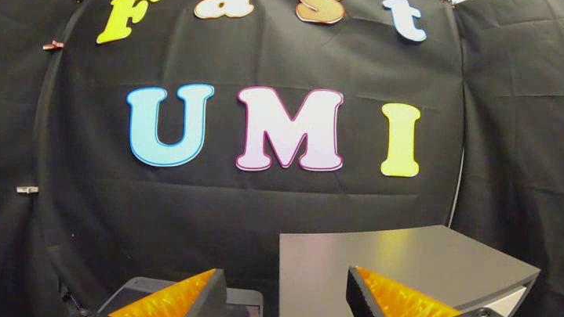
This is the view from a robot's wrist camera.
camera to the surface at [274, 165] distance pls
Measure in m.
About 0.744 m from the camera.
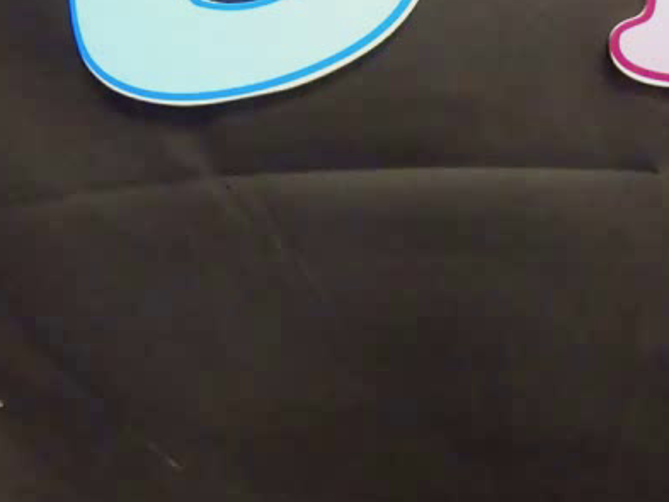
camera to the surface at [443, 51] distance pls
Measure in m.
About 0.334 m from the camera.
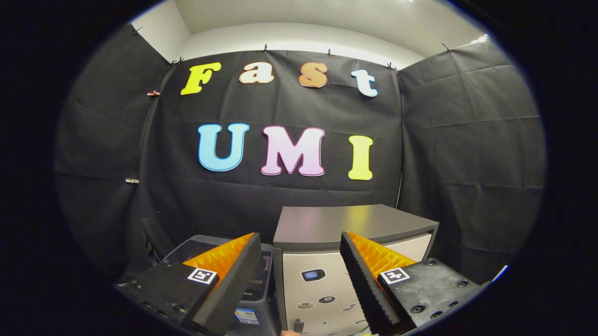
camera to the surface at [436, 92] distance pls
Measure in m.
About 0.653 m from the camera.
